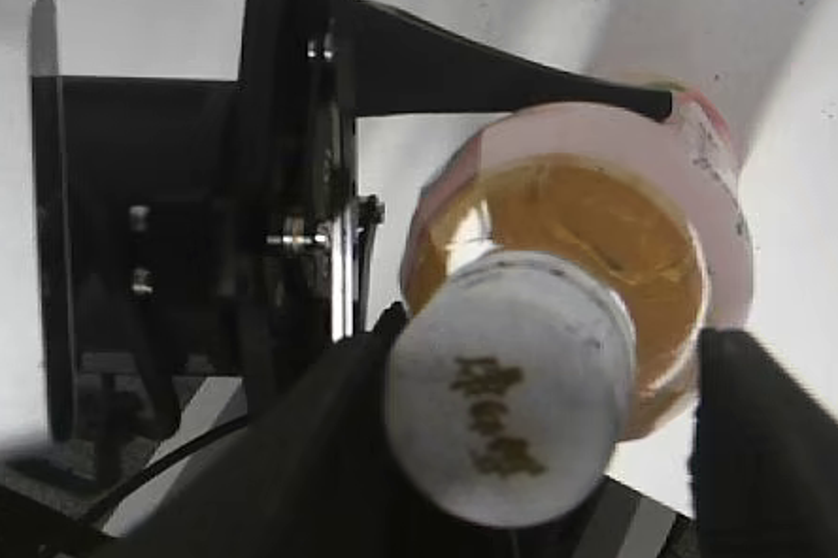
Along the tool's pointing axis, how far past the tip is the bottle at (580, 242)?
Around 2.9 cm to go.
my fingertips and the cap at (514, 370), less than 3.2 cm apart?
yes
